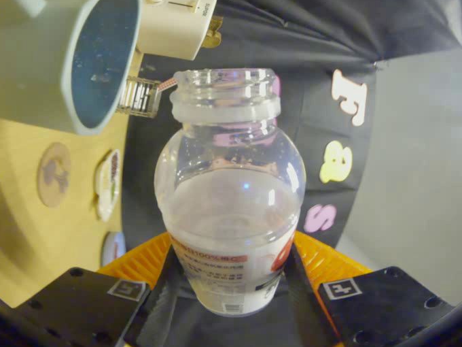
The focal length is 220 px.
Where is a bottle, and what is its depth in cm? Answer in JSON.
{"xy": [229, 169], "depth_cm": 7.9}
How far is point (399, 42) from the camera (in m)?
0.945
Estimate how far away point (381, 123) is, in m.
1.305
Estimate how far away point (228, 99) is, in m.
0.076
